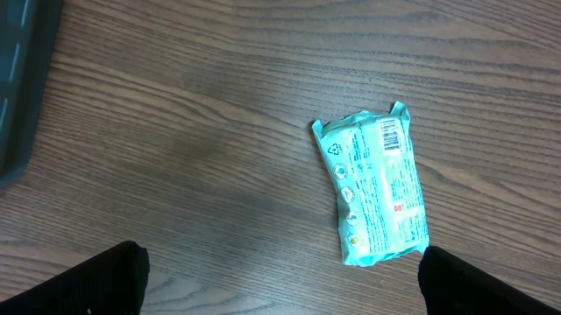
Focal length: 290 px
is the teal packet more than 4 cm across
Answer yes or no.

Yes.

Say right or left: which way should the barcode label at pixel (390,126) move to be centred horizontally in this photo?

Left.

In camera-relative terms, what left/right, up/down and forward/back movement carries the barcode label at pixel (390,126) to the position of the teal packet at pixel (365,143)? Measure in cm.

Left 2.0 cm, down 1.4 cm and back 0.1 cm.

